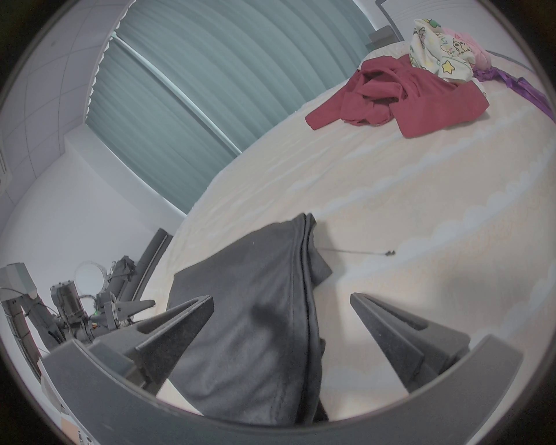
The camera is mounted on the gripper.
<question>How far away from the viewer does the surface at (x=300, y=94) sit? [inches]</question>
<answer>42.0in</answer>
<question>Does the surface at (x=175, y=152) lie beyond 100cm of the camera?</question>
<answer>yes</answer>
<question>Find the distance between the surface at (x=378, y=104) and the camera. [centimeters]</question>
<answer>17.2cm</answer>
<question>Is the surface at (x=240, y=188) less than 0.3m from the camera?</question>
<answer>no</answer>
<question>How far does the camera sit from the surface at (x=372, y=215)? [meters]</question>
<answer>0.119m</answer>
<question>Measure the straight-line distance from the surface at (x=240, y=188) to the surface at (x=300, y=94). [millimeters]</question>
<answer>1235mm</answer>
